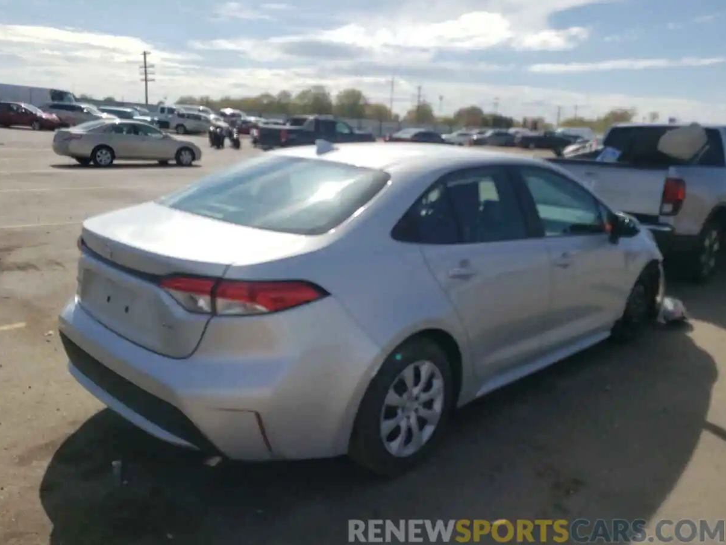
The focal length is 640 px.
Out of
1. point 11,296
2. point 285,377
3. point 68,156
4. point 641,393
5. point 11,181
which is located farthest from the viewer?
point 68,156

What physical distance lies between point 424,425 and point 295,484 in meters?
0.75

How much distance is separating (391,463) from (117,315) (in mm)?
1546

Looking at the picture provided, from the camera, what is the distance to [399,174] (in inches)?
137

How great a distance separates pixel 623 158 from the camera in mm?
8472

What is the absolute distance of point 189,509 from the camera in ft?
9.95

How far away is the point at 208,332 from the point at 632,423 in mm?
2878

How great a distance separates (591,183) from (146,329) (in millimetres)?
5795

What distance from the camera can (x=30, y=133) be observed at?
34762 millimetres

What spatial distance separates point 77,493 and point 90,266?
1.12 m

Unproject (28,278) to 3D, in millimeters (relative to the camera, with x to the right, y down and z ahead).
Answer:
(-3434, 65, 6557)

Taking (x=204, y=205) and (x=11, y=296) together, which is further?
(x=11, y=296)

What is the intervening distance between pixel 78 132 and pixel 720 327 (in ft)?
59.2

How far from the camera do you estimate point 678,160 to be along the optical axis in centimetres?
791

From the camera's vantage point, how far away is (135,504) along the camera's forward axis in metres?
3.04

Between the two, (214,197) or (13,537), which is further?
(214,197)

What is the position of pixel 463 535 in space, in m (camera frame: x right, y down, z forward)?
(0.46, 1.21, 2.96)

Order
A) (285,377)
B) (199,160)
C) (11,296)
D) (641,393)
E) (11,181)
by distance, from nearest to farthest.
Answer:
(285,377) → (641,393) → (11,296) → (11,181) → (199,160)

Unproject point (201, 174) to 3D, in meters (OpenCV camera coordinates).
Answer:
(-4.79, -2.91, 19.03)

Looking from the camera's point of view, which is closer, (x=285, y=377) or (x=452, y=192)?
(x=285, y=377)

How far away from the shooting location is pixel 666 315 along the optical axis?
6094 mm

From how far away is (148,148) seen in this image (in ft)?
67.8

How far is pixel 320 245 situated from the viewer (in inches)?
116
